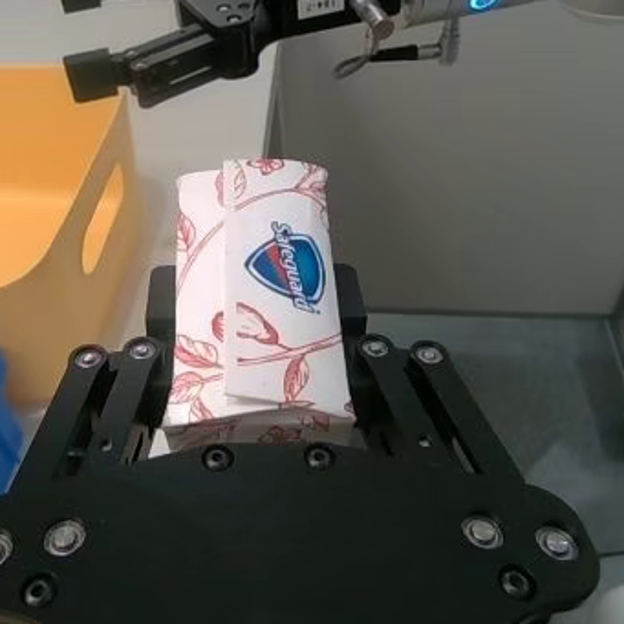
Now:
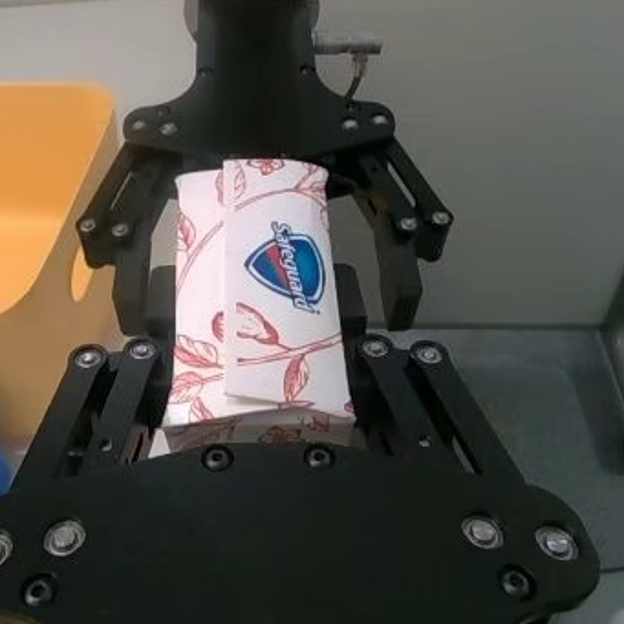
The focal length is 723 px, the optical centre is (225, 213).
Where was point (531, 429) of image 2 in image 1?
[537, 415]
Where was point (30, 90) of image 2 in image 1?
[45, 72]
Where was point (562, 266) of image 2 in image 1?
[571, 255]
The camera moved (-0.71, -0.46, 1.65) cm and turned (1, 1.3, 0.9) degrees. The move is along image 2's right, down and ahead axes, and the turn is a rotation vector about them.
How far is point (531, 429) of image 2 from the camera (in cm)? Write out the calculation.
In image 1: (537, 415)
Lens distortion: small
With the camera's turn undone = (537, 415) rotated by (-1, -1.3, -0.9) degrees = (522, 422)
Disparity in x = 522 - 531 = -9 px, too small to triangulate
Depth ~ 108.7 cm
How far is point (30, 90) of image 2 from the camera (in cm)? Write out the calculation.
In image 1: (45, 72)
Lens distortion: small
With the camera's turn undone = (45, 72) rotated by (-1, -1.3, -0.9) degrees = (26, 87)
Disparity in x = 26 - 30 = -4 px, too small to triangulate
Depth ~ 44.0 cm
